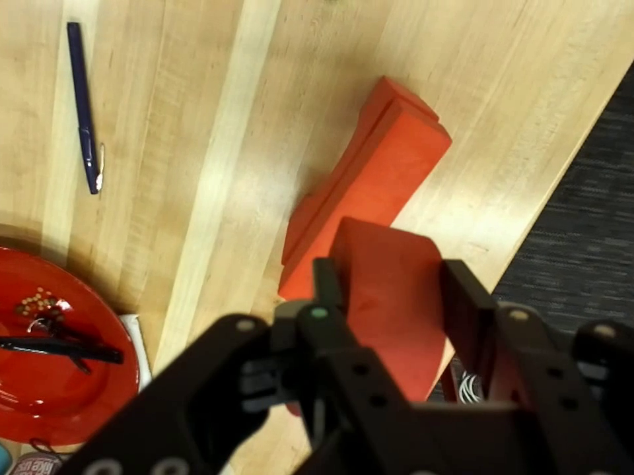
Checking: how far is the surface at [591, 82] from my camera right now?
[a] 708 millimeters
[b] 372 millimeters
b
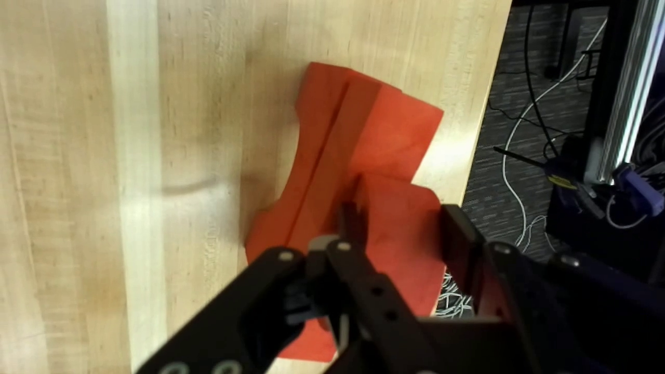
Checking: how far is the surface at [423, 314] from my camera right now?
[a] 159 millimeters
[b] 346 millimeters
a
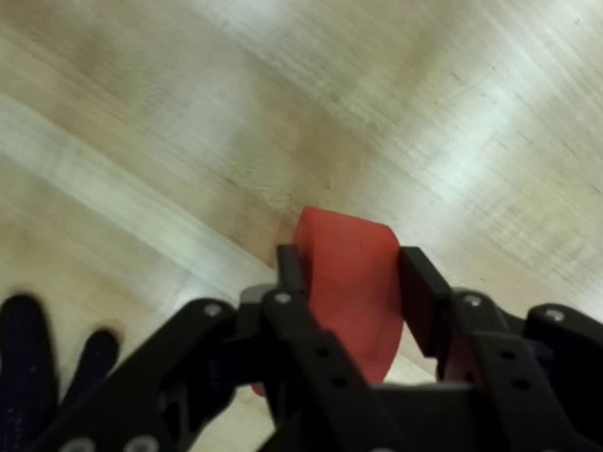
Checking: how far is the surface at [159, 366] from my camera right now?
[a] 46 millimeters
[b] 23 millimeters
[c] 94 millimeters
c
